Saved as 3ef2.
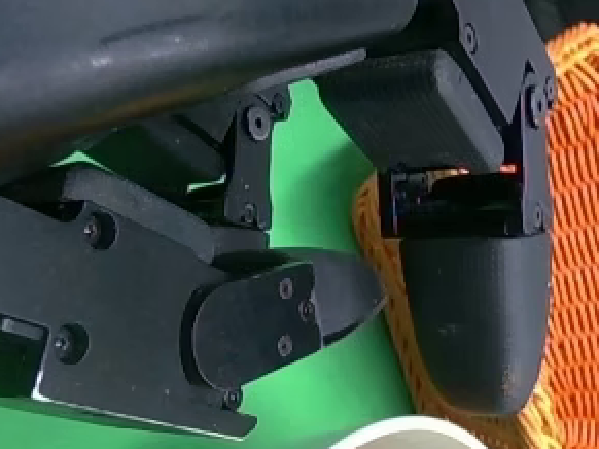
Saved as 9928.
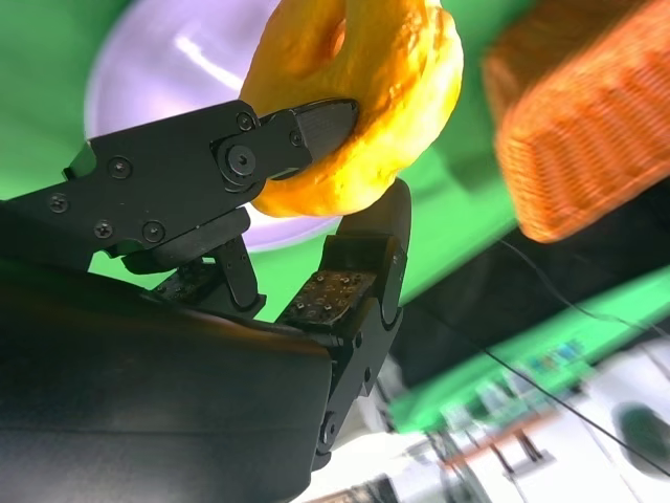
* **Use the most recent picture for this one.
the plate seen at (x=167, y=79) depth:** 19.0 centimeters.
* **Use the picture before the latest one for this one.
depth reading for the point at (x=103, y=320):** 9.1 centimeters.
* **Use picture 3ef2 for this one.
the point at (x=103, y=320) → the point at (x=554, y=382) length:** 44.1 centimeters.
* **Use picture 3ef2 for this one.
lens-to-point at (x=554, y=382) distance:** 48.5 centimeters.
